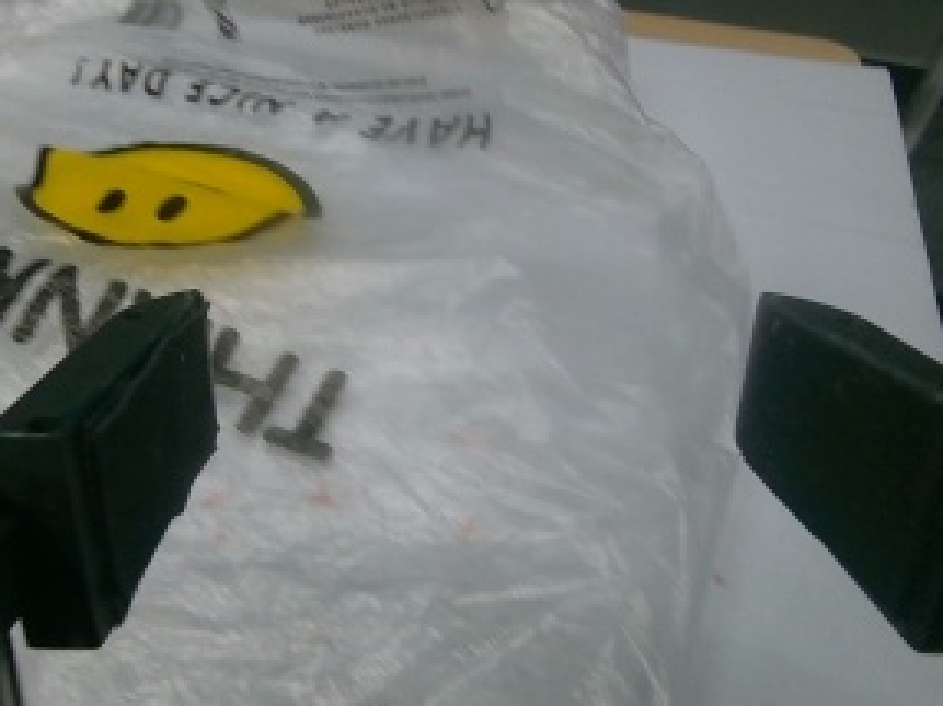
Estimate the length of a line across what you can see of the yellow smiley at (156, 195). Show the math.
True size ≈ 11.0 cm
Edge pixels: (21, 195), (313, 195)
Apparent size = 313 - 21 = 292 px
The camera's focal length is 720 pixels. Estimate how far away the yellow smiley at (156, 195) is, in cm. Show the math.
Distance from the camera = focal length * true size / apparent size = 720 * 11.0 / 292 = 27.1 cm
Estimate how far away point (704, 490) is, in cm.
17.0
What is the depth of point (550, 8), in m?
0.28
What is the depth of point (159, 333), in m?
0.08
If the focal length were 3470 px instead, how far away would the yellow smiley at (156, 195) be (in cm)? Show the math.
Distance from the camera = focal length * true size / apparent size = 3470 * 11.0 / 292 = 130.7 cm
